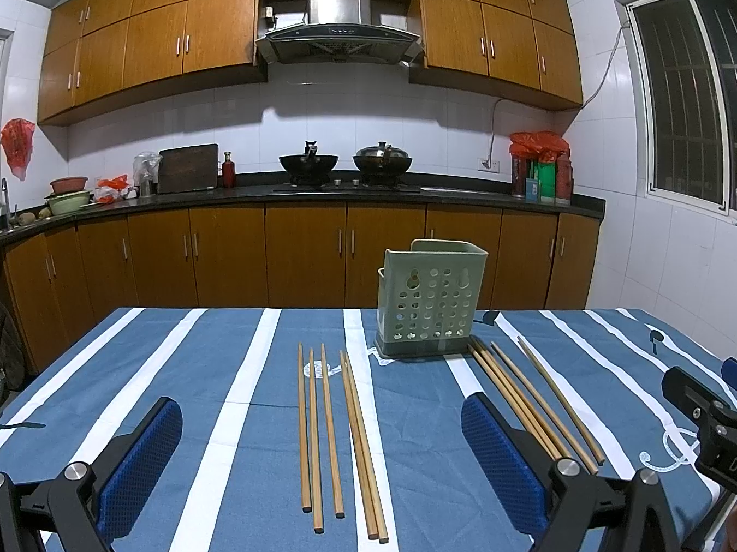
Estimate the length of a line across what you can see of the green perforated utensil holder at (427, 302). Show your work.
True size ≈ 16.0 cm
Edges: (429, 356), (434, 239)
Size in pixels = √((434 - 429)² + (356 - 239)²) = 117 px
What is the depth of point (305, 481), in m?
0.249
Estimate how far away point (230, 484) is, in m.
0.242
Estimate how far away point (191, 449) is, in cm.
27.6
